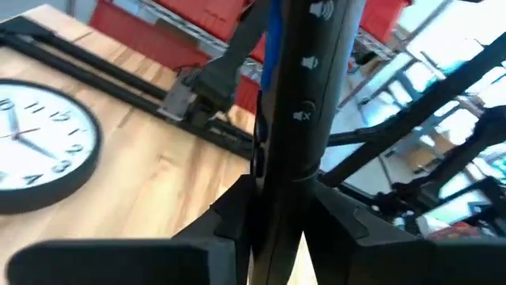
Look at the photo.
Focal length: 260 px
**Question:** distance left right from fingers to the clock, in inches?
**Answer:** 13.2 inches to the left.

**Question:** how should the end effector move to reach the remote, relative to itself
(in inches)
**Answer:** 0.1 inches to the right, 1.5 inches up, 1.2 inches back.

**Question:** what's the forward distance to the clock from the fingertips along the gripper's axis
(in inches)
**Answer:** 10.2 inches.

